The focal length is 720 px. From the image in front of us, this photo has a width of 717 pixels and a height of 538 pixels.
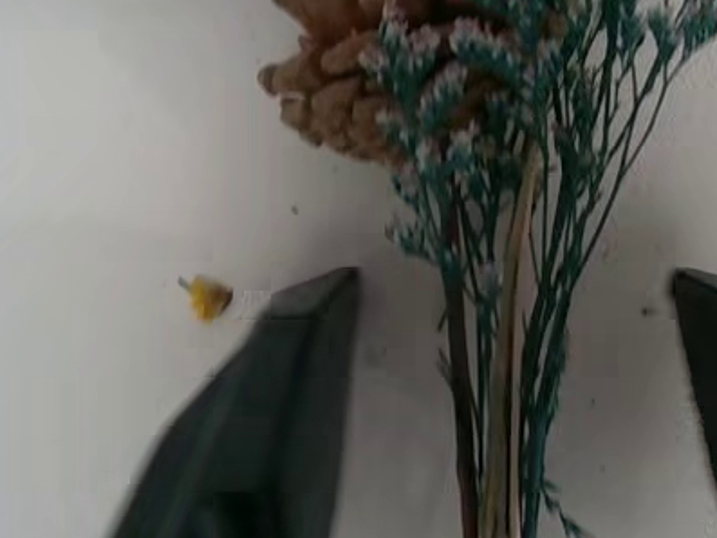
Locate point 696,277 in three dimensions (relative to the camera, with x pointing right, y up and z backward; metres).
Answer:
(0.049, -0.001, -0.100)

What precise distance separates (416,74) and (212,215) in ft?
0.139

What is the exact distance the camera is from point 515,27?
0.093 meters

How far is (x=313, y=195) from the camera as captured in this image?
11.7cm

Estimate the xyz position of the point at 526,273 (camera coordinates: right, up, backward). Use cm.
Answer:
(2.5, -0.1, -10.6)

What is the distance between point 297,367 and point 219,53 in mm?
63

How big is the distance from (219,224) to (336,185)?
0.020 meters

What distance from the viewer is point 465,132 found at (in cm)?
9.5

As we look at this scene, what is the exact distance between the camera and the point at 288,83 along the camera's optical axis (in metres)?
0.105

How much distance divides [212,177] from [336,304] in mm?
33

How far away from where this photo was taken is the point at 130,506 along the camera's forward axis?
2.76 inches

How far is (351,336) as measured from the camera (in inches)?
4.31

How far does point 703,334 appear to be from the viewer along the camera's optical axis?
3.71 inches

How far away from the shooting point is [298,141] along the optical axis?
0.118 meters

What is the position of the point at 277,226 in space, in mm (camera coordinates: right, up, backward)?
(-13, 7, -117)

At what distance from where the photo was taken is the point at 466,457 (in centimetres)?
10.4

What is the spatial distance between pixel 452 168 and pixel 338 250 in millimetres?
27

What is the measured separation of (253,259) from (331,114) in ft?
0.093
